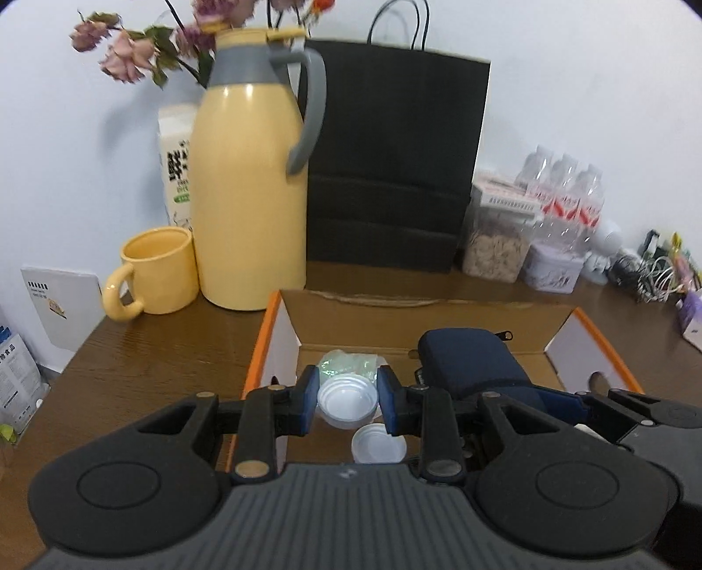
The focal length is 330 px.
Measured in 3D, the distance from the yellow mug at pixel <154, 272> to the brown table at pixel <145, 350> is 8.7 cm.
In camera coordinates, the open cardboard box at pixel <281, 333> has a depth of 27.2 cm.
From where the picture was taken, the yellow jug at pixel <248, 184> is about 29.7 cm away.
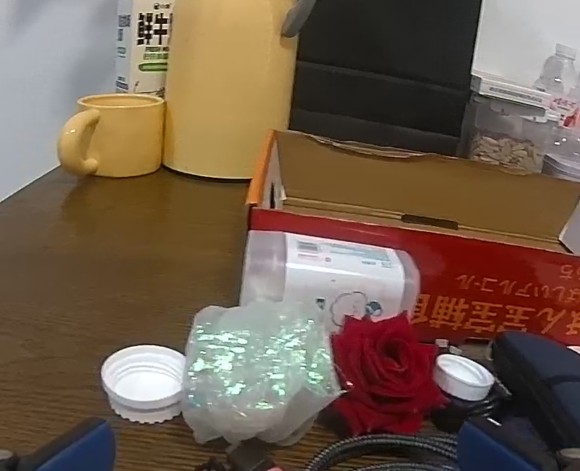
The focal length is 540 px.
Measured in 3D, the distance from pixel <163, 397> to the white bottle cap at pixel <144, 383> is 1.2 cm.
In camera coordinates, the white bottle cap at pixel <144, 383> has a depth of 22.3 cm.
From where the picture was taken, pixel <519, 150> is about 65.5 cm away.
